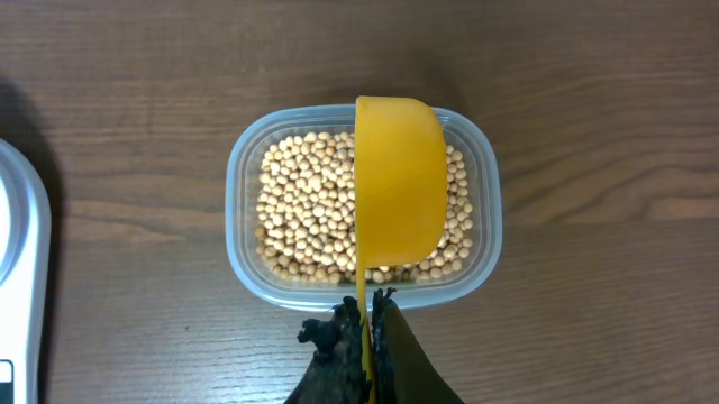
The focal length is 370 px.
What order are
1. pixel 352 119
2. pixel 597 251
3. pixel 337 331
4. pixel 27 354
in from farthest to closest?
pixel 597 251, pixel 27 354, pixel 352 119, pixel 337 331

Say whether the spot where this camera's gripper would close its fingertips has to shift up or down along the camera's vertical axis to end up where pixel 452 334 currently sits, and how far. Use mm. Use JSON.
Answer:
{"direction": "down", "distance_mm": 68}

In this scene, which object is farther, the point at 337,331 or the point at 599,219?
the point at 599,219

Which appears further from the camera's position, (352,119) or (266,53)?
(266,53)

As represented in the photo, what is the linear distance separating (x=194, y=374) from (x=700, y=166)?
436 mm

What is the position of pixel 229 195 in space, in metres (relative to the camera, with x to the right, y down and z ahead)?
(-0.072, -0.002, 0.209)

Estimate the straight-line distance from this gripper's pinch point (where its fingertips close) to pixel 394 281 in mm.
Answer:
130

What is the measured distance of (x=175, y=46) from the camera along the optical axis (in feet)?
0.95

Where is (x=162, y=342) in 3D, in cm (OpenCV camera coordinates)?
(-14.3, 10.6, 26.7)

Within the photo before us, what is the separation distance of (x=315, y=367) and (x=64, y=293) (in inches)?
11.41

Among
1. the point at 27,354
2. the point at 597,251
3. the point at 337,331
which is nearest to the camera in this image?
the point at 337,331

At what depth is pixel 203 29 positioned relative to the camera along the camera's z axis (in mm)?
293

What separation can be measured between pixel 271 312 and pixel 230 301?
3.1 cm

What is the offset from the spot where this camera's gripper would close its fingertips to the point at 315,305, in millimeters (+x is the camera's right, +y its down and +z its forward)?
(-23, 25, 111)

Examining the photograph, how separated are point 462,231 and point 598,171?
0.15 metres

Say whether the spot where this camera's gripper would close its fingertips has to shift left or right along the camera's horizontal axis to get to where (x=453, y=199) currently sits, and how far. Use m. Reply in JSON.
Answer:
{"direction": "right", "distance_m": 0.063}

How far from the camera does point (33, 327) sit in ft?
0.81

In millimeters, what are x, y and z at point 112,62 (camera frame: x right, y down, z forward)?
(-193, -110, 287)

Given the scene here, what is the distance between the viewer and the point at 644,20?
1.030 feet

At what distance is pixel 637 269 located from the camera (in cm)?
28.8

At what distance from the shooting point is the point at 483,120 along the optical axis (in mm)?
297

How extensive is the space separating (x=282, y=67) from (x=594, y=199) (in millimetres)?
274

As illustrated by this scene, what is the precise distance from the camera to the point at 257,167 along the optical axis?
225 mm

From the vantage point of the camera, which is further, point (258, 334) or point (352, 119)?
point (258, 334)

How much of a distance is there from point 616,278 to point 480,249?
152 millimetres

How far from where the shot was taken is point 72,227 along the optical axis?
0.27 m

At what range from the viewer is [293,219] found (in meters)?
0.23
